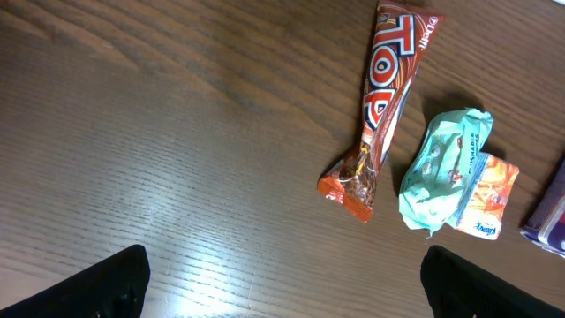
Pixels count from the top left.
1. Which side of the teal packet at (436, 179) is the purple package on, left or right?
Options: right | left
right
2. Is the x-value of the teal packet at (436, 179) larger than that of the purple package in the image?
Options: yes | no
no
3. Viewing this photo on a small screen that starts at the top and scrolls down, which of the teal packet at (436, 179) or the purple package comes into view last?
Options: the purple package | the teal packet
the purple package
4. If your eyes travel down the frame, which of the purple package or the teal packet at (436, 179) is the final one they meet?
Options: the teal packet | the purple package
the purple package
